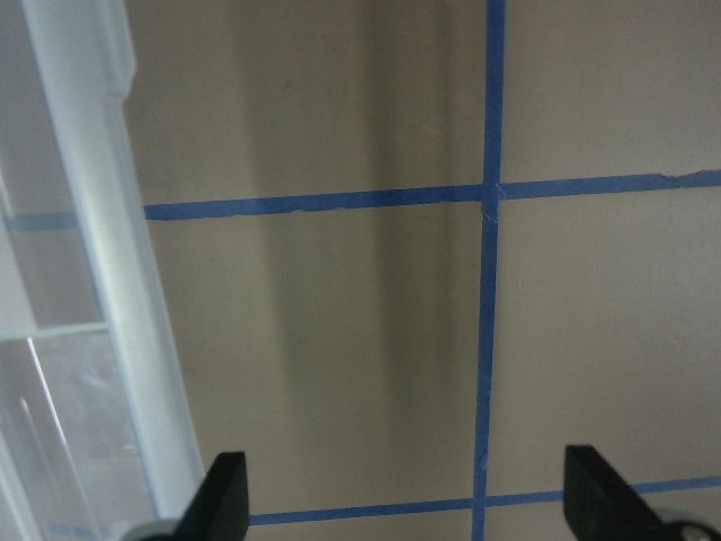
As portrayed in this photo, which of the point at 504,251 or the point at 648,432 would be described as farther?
the point at 648,432

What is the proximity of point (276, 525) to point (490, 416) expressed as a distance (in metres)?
0.18

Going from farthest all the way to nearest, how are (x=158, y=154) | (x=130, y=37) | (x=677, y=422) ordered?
(x=677, y=422) > (x=158, y=154) > (x=130, y=37)

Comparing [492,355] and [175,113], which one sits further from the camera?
[492,355]

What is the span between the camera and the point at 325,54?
28.0cm

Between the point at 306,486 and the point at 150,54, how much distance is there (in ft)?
0.99

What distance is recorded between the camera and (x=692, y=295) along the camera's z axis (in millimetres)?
343

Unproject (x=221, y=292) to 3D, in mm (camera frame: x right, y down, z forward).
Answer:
(-88, 14, 326)

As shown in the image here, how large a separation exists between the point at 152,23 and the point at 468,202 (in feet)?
0.65

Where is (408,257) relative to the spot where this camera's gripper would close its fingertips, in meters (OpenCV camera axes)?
(0.016, -0.066, 0.164)

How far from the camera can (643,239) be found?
12.89 inches

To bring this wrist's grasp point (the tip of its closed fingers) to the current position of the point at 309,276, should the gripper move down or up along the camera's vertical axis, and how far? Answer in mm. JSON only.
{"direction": "up", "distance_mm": 54}

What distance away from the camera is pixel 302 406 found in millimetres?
360

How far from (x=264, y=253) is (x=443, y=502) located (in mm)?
236

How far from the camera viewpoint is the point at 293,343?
34.2 centimetres

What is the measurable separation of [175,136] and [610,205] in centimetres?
25.8

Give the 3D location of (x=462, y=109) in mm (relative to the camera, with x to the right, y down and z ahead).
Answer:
(56, -90, 294)

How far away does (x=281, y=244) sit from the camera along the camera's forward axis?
317 millimetres

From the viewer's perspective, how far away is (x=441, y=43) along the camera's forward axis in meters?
0.28

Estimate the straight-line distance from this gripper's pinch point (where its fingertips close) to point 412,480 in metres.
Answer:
0.25

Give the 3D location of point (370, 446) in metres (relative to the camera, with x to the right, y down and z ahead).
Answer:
(0.005, 0.126, 0.375)

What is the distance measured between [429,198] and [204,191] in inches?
5.18

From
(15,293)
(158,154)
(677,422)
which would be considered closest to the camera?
(158,154)

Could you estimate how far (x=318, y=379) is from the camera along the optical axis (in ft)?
1.16

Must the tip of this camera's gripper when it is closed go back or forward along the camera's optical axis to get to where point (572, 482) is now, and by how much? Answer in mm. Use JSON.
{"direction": "back", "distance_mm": 21}

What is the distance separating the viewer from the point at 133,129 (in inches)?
11.37

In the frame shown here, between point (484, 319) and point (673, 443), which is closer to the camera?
point (484, 319)
